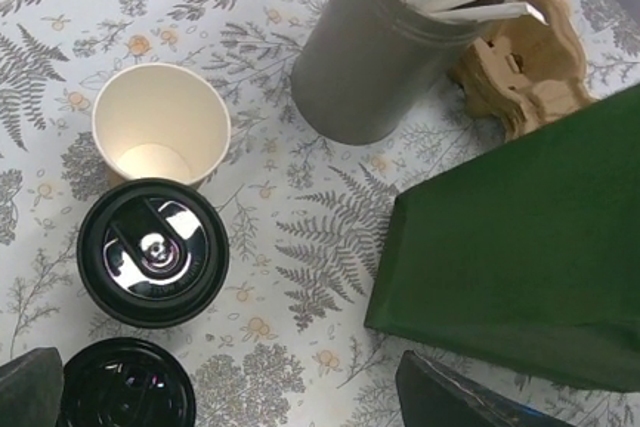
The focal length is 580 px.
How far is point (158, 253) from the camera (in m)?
0.330
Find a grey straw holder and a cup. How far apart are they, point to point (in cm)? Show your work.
Grey straw holder: pixel (365, 61), depth ~ 40.4 cm
Cup: pixel (161, 120), depth ~ 42.0 cm
Gap across the image ~ 14.9 cm
Depth gap = 42.0 - 40.4 = 1.6 cm
Total distance = sqrt(gap across the image**2 + depth gap**2) = sqrt(14.9**2 + 1.6**2) = 15.0 cm
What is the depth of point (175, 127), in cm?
42.5
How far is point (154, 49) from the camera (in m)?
0.480
